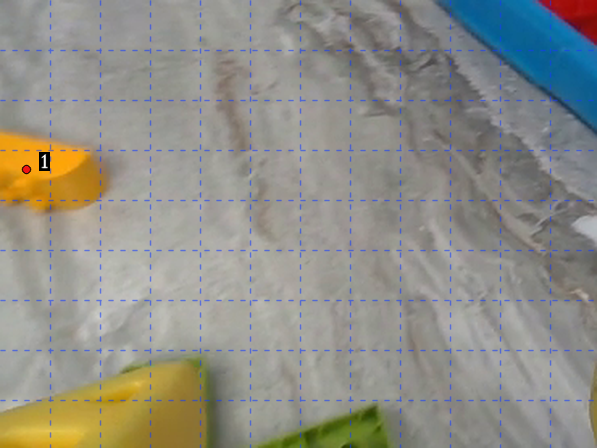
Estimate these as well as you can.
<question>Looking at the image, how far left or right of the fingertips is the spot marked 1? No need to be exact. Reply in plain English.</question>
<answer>Lining my fingers up with the spot marked 1 takes a sideways move of 0.16 m to the left.</answer>
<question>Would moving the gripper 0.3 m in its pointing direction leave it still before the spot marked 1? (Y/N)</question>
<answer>N</answer>
